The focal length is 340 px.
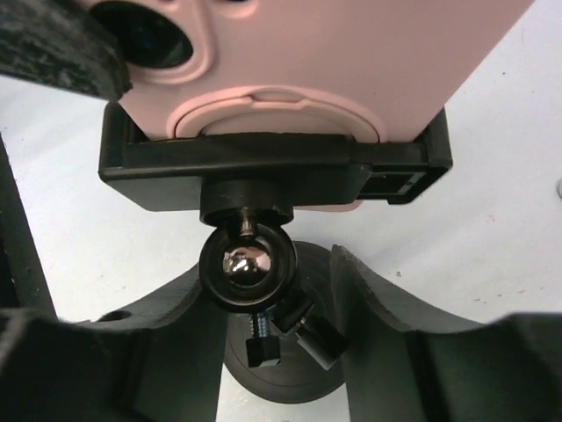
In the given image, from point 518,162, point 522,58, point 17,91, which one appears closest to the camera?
point 518,162

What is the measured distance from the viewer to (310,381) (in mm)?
228

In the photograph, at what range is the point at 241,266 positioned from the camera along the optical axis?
92 millimetres

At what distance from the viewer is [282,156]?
3.38 inches

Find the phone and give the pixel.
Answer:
(334, 61)

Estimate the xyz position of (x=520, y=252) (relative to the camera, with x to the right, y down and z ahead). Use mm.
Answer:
(177, 29, 255)

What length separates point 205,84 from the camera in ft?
0.231

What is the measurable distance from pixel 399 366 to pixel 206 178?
0.062 meters

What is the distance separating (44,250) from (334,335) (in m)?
0.292

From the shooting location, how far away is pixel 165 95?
0.073m

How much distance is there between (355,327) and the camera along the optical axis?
9.8 centimetres

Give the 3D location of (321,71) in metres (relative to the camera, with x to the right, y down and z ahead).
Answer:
(0.007, -0.028, 0.068)

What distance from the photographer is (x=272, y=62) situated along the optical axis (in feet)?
0.215

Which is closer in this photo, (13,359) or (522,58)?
(13,359)

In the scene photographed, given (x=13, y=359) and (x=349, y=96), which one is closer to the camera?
(x=13, y=359)

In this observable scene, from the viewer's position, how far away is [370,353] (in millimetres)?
81

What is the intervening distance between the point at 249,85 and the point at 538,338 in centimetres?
6.3
